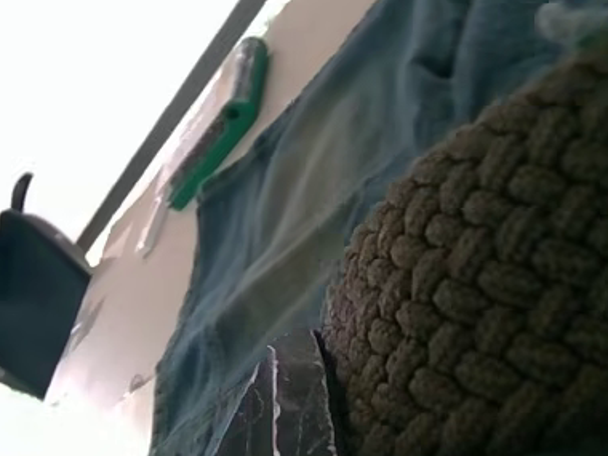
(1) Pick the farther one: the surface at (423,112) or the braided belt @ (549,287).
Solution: The surface at (423,112)
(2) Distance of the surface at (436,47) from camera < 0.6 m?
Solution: Yes
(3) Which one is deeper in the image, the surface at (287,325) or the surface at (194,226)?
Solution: The surface at (194,226)
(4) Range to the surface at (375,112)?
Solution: 0.317 m
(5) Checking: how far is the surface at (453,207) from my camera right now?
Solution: 0.063 m
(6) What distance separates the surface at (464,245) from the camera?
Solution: 0.061 m
